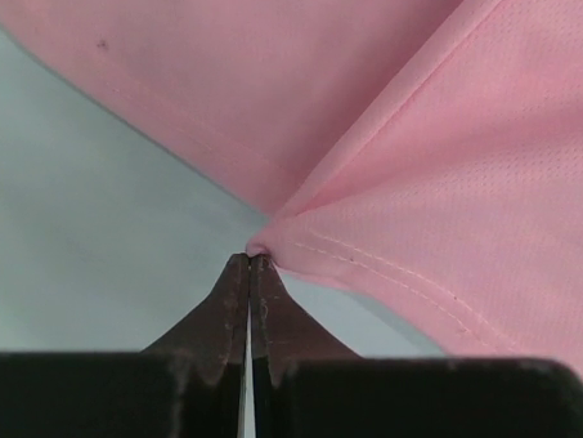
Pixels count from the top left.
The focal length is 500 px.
the surface at (x=74, y=242) camera distance (mm): 206
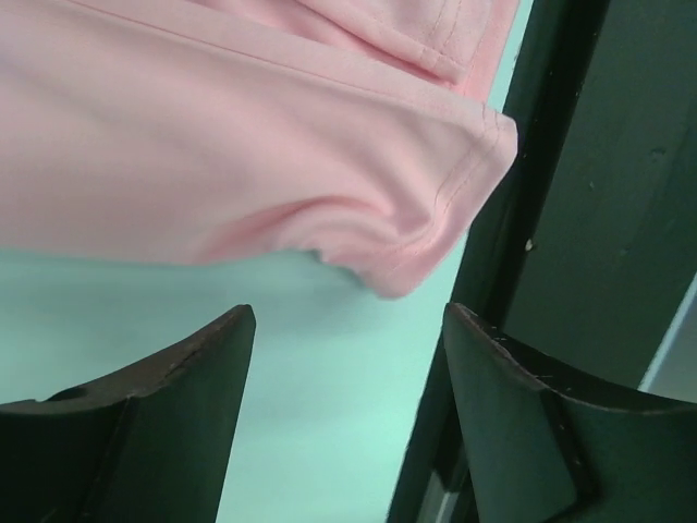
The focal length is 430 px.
the surface at (x=233, y=47) camera distance (mm): 145
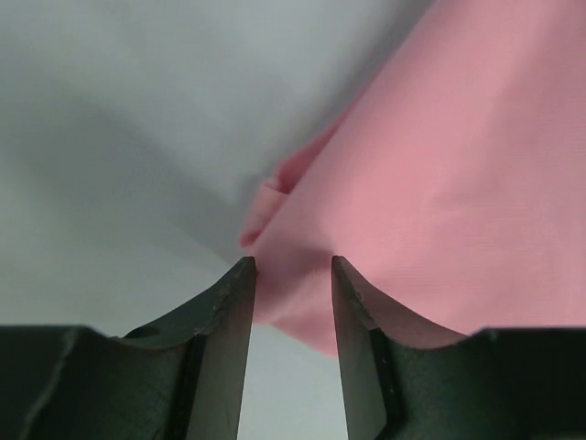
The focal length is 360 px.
the surface at (x=180, y=117) camera distance (mm): 155
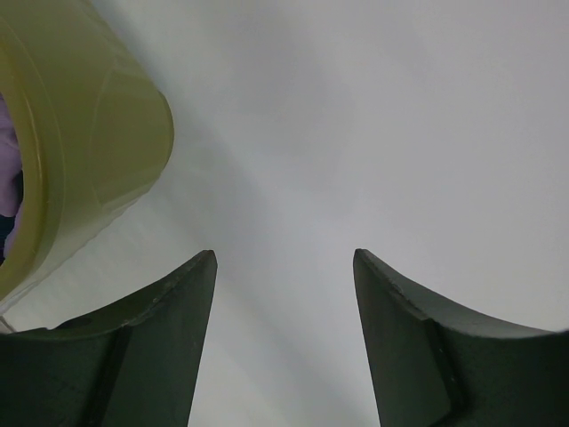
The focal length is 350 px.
the surface at (x=138, y=366) camera distance (mm): 73
